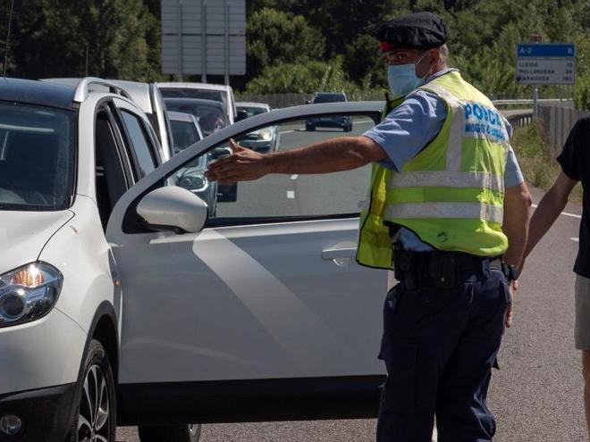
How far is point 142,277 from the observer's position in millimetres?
8942

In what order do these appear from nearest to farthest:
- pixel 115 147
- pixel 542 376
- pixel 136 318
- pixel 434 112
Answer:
pixel 434 112 → pixel 136 318 → pixel 115 147 → pixel 542 376

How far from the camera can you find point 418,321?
7.22m

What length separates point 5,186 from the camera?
30.3 ft

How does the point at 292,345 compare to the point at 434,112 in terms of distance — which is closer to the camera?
the point at 434,112

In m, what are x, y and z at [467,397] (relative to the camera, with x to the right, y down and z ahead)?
(0.55, 0.56, 7.33)

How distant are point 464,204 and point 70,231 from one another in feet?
5.86

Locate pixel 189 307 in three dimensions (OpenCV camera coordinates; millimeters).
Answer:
(-404, 334, 8884)

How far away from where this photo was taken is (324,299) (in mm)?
8915

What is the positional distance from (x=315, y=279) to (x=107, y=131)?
2.21 meters

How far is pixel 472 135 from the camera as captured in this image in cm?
715

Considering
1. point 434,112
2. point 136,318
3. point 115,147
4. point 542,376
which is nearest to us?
point 434,112

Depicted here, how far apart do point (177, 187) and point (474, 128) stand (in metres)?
2.20

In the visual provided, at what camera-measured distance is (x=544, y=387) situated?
1343 cm

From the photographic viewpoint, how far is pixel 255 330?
8917 mm

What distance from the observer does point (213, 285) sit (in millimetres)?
8905

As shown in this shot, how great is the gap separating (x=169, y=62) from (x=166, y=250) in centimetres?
7025

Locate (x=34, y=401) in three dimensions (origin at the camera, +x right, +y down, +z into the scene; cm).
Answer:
(-83, 58, 737)

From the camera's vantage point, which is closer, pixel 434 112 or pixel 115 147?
pixel 434 112

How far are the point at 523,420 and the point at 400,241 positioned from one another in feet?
15.9

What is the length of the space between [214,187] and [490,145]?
2.65 metres

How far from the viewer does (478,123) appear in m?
7.21
